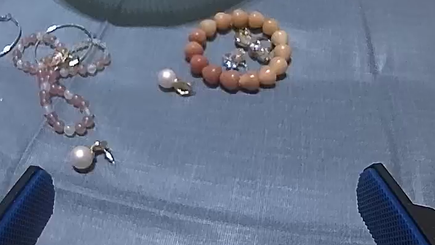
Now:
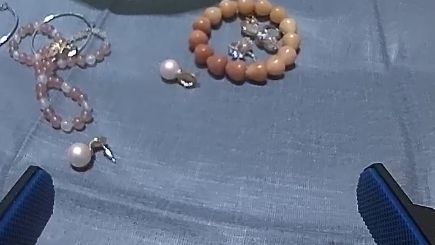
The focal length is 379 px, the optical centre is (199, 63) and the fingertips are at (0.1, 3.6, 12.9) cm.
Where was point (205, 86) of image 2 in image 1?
[200, 94]
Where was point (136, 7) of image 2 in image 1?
[135, 19]
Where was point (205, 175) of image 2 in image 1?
[200, 177]
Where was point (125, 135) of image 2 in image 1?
[124, 139]
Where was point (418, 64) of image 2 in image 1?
[406, 74]
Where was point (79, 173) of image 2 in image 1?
[81, 175]
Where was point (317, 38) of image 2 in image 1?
[307, 49]
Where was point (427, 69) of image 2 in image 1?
[414, 78]
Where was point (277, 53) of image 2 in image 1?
[269, 63]
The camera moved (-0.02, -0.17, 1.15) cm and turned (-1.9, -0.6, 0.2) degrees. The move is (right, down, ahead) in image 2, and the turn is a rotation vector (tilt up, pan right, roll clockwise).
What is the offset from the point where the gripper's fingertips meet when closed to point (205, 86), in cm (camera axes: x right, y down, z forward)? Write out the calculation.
Same point in image 1: (200, 94)
Lens distortion: small
Corrected for the turn = (200, 94) rotated by (1.9, 0.6, -0.2) degrees = (204, 81)
Parallax in y = 81 - 86 = -5 px, too small to triangulate
Depth by eye ≈ 21.1 cm
Right of the camera = (x - centre x) · depth / focal length = (205 - 199) · 21.1 / 379 = 0.3 cm
Down from the camera = (y - centre y) · depth / focal length = (86 - 63) · 21.1 / 379 = 1.3 cm
From the fingertips = (right, down, depth) - fingertips = (0.3, 1.3, 21.1) - (0.1, 3.6, 12.9) = (0.2, -2.3, 8.2) cm
Would the fingertips close on that exact spot? no
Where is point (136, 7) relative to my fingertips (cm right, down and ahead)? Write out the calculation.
Same point in image 1: (135, 19)
Lens distortion: small
Corrected for the turn = (135, 19) rotated by (1.9, 0.6, -0.2) degrees = (139, 7)
Parallax in x = 139 - 136 = 3 px, too small to triangulate
Depth by eye ≈ 25.9 cm
Right of the camera = (x - centre x) · depth / focal length = (136 - 199) · 25.9 / 379 = -4.3 cm
Down from the camera = (y - centre y) · depth / focal length = (7 - 63) · 25.9 / 379 = -3.8 cm
From the fingertips = (right, down, depth) - fingertips = (-4.3, -3.8, 25.9) - (0.1, 3.6, 12.9) = (-4.4, -7.4, 13.0) cm
Would the fingertips close on that exact spot? no
